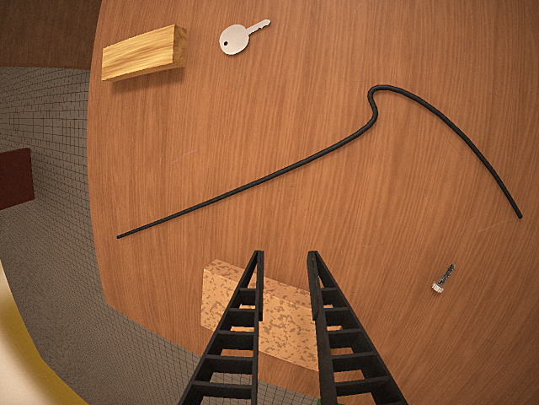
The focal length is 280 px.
<question>Is the block at [145, 54] within a radius of 0.57 meters around the gripper fingertips? Write 1 for yes and 0 for no.</question>
<answer>1</answer>
<question>Is the tool tip closer to the box at [280, 314] or the key?</question>
<answer>The box</answer>
<question>Project the fingertip-to-bolt vector onto the approach axis: how long is it in metres?</question>
<answer>~0.019 meters</answer>
<question>Which way must you shift to be aligned with the spot at pixel [367, 224]: left or right?</question>
<answer>Right</answer>
<question>Relative to where the hand is now, is the bolt left or right?</question>
<answer>Right</answer>
<question>How far would the fingers have to move in a straight line to touch the spot at pixel [271, 239] in metres?</question>
<answer>~0.107 meters</answer>
<question>Is the spot at pixel [263, 110] sitting left or right of the fingertips?</question>
<answer>Left</answer>
